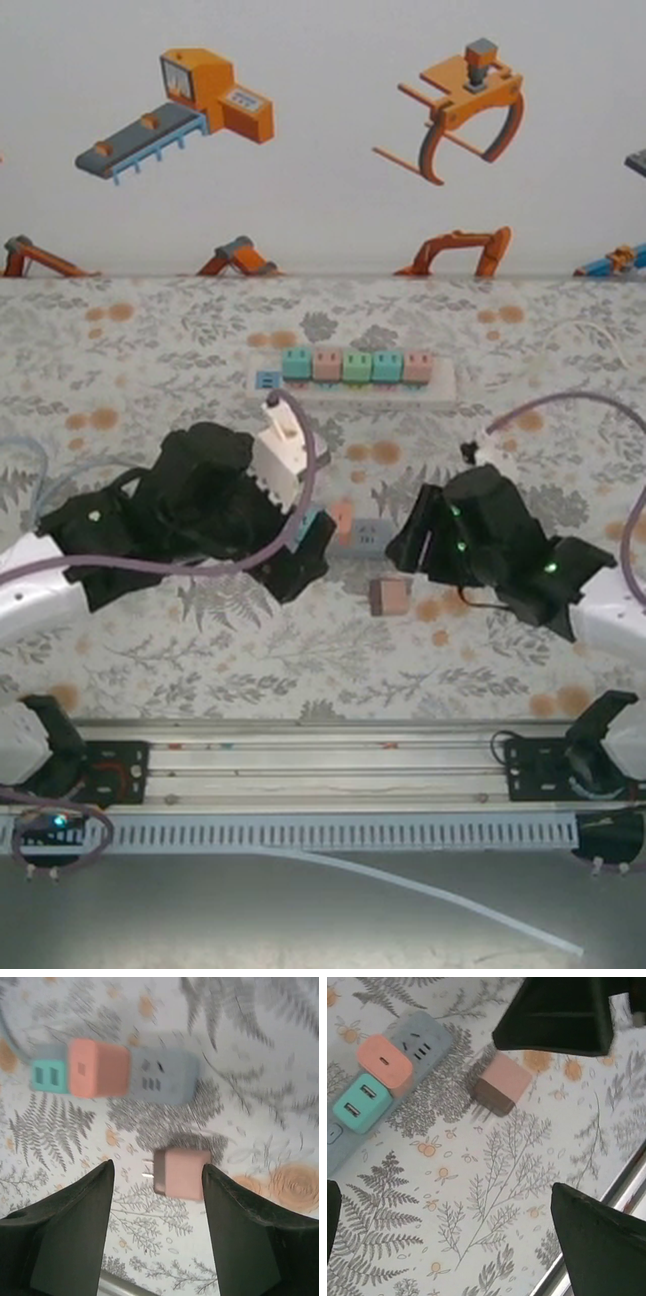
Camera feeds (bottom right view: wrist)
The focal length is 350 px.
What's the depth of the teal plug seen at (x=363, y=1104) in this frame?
Somewhere near 25.8 cm.
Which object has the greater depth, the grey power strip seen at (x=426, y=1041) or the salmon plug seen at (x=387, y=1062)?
That's the grey power strip.
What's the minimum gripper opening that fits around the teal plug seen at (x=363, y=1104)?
4.1 cm, roughly.
